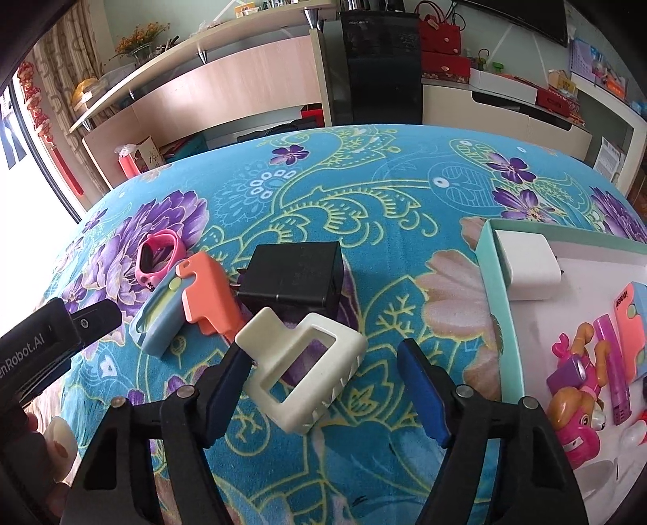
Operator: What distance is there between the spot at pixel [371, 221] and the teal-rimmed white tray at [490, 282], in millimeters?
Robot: 92 millimeters.
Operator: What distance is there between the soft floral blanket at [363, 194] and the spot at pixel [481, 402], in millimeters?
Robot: 167 millimeters.
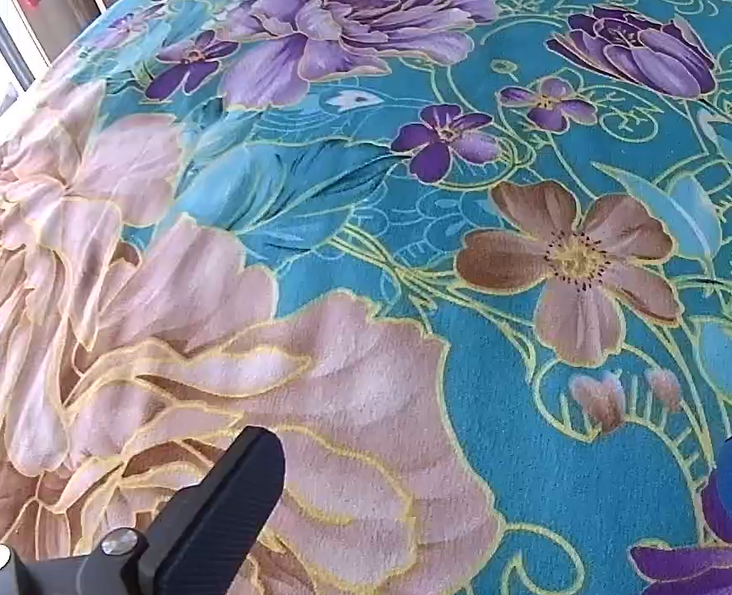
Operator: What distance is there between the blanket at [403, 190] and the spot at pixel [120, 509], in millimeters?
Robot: 160 millimeters.
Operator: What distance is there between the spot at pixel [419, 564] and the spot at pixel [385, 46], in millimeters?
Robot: 252 millimeters.
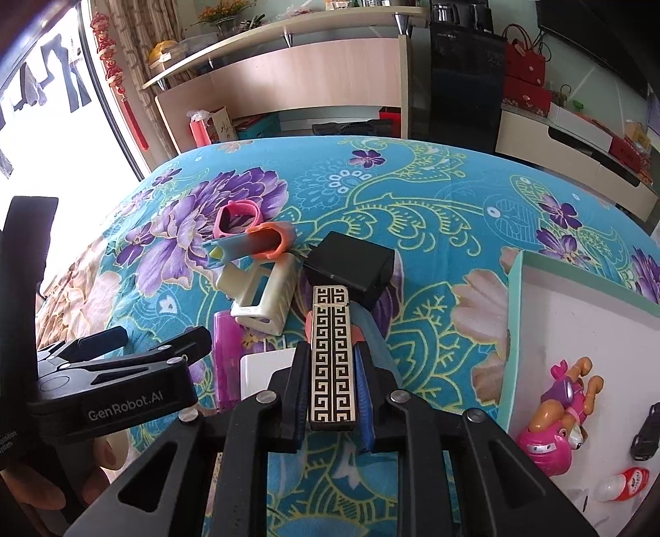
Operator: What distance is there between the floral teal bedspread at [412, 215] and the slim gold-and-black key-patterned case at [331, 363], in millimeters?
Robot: 161 millimeters.
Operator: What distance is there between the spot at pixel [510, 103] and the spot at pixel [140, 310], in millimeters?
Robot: 1517 millimeters.
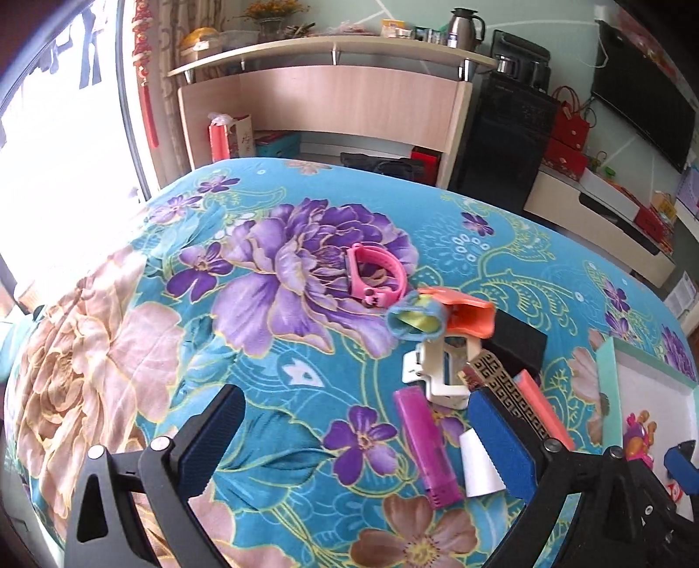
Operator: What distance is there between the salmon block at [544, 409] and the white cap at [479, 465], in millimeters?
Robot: 54 millimeters.
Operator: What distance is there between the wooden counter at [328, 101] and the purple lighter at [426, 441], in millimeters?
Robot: 1478 millimeters.
